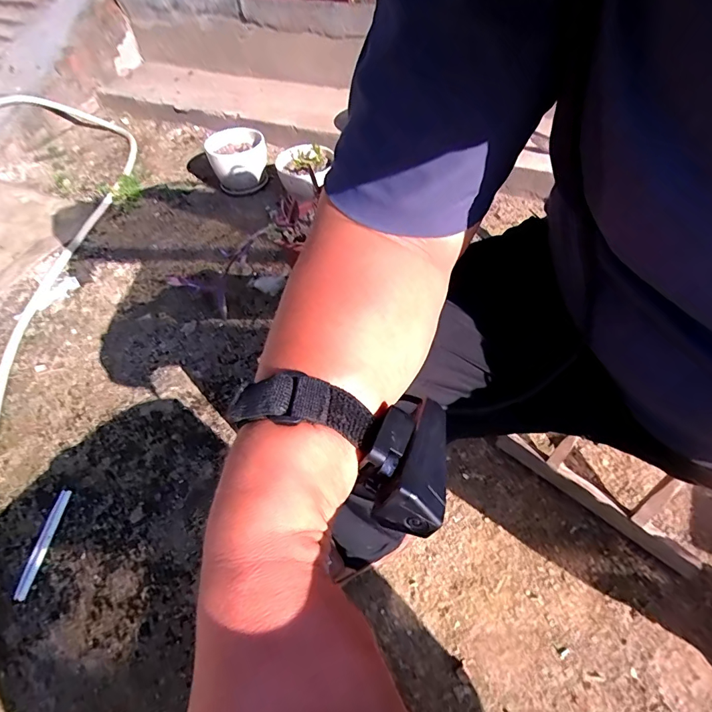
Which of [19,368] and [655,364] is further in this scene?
[19,368]

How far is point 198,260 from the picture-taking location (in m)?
1.075

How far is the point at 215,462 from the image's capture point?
2.449 feet

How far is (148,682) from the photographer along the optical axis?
0.578m

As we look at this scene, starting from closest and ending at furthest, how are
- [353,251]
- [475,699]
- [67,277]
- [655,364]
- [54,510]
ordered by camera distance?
[353,251]
[655,364]
[475,699]
[54,510]
[67,277]

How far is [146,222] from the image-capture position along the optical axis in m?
1.158

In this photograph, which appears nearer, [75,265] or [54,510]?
[54,510]

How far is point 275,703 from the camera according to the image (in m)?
0.131

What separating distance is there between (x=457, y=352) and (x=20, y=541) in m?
0.821

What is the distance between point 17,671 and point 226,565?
71.7 centimetres

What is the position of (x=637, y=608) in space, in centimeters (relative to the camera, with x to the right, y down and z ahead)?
(40.1, 36.0, 59.5)

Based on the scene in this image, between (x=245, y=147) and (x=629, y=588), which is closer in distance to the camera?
(x=629, y=588)

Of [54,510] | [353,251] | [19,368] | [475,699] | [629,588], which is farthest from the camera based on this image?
[19,368]

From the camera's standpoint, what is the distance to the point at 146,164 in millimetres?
1326

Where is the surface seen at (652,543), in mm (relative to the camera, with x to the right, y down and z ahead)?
(445, 280, 626)

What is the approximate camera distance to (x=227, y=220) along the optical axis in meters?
1.141

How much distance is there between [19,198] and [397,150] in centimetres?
148.9

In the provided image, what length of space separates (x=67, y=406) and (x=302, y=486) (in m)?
0.896

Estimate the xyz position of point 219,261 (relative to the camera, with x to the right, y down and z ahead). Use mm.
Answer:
(-349, -241, 1065)

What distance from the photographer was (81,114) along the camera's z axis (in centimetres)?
145.6

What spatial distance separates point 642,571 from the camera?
61.8 centimetres

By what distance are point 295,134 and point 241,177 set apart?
22.3 cm

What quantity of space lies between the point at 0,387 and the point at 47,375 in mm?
92
